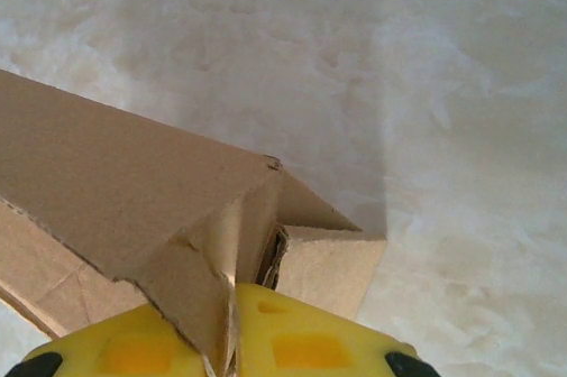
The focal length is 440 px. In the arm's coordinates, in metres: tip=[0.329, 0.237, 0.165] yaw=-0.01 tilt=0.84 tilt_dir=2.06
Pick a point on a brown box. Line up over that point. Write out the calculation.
Brown box: pixel (81, 208)
Where the gripper would land: (367, 278)
Gap right in the picture ≈ -0.007 m
Gap up in the picture ≈ 0.018 m
Picture right, in the arm's axes = (cos(yaw), sin(yaw)) = (cos(-0.01), sin(-0.01)) = (1.000, -0.010)
Picture up, in the arm's axes = (-sin(yaw), cos(yaw)) = (0.010, 1.000)
Move = gap right × picture right + gap up × picture up = -0.007 × (1.000, -0.010) + 0.018 × (0.010, 1.000) = (-0.007, 0.018) m
Goal = tip + move = (0.329, 0.237) + (-0.007, 0.018) = (0.322, 0.255) m
Length of the move = √((-0.007)² + 0.018²) = 0.019 m
Lined up before the move (within 0.02 m)? 0.019 < 0.02, so yes
